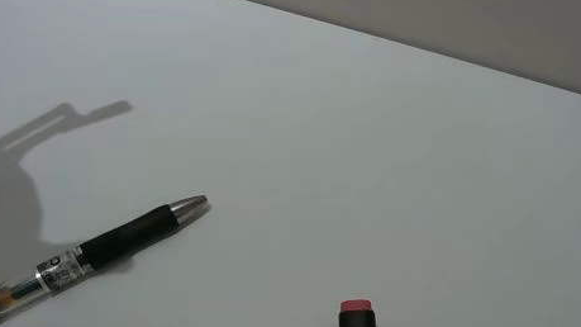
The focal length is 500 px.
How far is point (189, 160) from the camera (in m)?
0.251
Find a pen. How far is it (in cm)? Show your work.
Pixel: (79, 262)
Edge pixels: (66, 250), (81, 280)
Apparent span = √((81 − 66)² + (280 − 250)²) = 34 px
True span ≈ 1.4 cm
Distance from the camera = focal length × true span / apparent span = 500 × 1.4 / 34 = 20.6 cm
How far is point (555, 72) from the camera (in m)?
0.294
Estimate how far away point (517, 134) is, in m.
0.272
